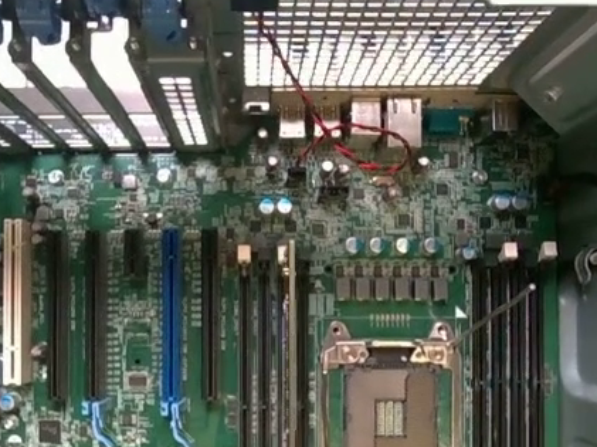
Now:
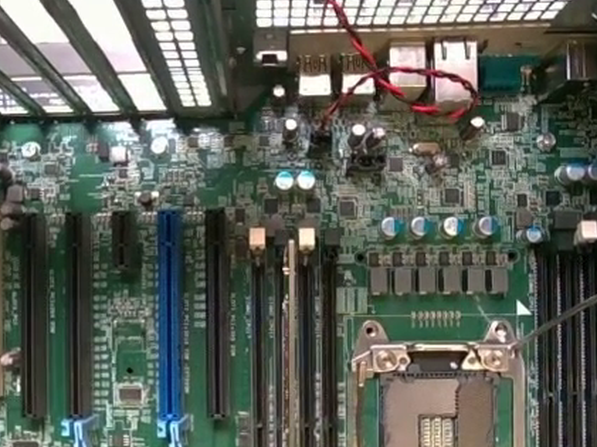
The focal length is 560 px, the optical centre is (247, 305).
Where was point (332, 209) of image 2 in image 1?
[306, 229]
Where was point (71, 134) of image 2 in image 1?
[90, 164]
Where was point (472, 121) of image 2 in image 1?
[419, 160]
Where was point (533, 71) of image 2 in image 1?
[471, 119]
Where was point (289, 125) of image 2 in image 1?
[271, 161]
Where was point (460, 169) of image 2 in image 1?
[410, 198]
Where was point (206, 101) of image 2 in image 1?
[203, 140]
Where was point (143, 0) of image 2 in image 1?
[160, 79]
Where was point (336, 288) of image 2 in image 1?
[308, 295]
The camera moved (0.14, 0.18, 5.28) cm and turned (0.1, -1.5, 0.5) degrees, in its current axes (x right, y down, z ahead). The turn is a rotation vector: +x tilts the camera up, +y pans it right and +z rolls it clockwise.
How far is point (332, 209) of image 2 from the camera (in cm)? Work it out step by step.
Match in image 1: (306, 229)
Lens distortion: small
With the camera's turn undone = (306, 229) rotated by (-0.1, 1.5, -0.5) degrees = (320, 229)
Shift in y = 229 − 209 = 20 px
Pixels from centre = 229 − 305 = -76 px
Depth = (focal length × move down − pixels from centre × move ahead) ÷ shift = (560 × 0.18 − (-76) × 5.28) ÷ 20 = (100.8 − (-401.28)) ÷ 20 = 502.08 ÷ 20 = 25.1 cm
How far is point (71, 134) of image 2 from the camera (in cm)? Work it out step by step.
Match in image 1: (90, 164)
Lens distortion: small
With the camera's turn undone = (90, 164) rotated by (-0.1, 1.5, -0.5) degrees = (105, 167)
Shift in x = 105 − 71 = 34 px
Pixels from centre = 105 − 247 = -142 px
Depth = (focal length × move right − pixels from centre × move ahead) ÷ shift = (560 × 0.14 − (-142) × 5.28) ÷ 34 = (78.4 − (-749.76)) ÷ 34 = 828.16 ÷ 34 = 24.4 cm
